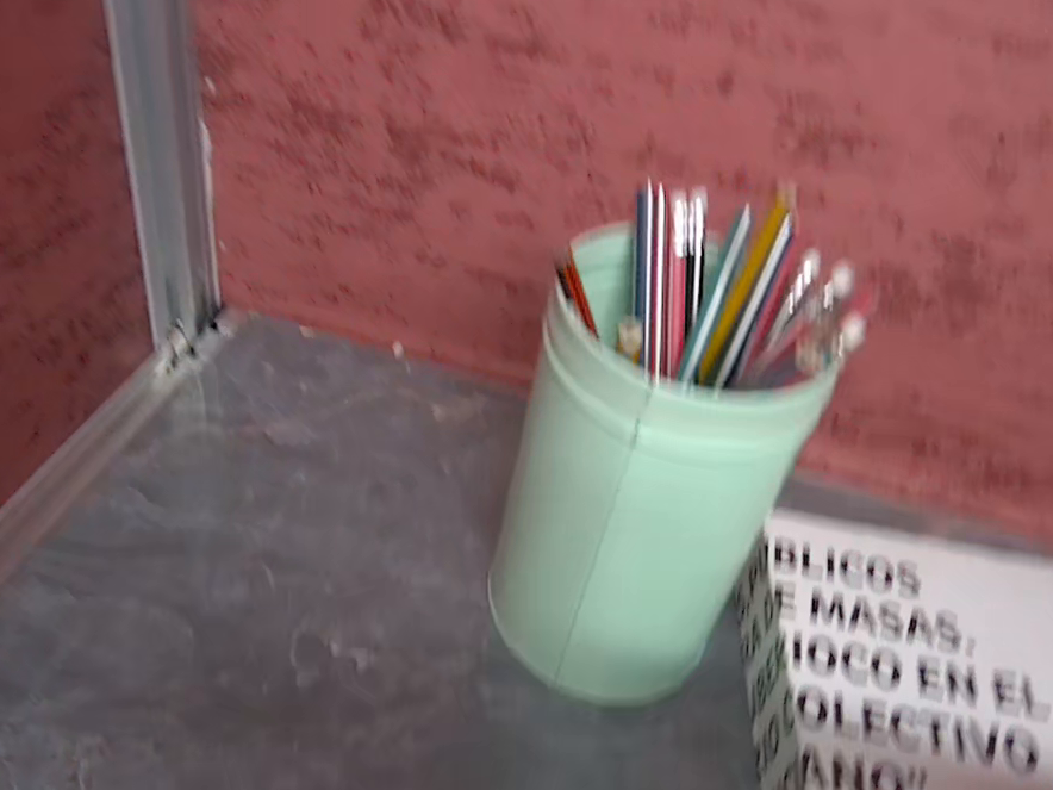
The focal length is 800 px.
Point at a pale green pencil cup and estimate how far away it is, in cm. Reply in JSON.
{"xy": [652, 468], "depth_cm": 26.5}
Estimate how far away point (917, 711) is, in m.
0.313
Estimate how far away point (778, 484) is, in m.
0.284
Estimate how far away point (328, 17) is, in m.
0.423
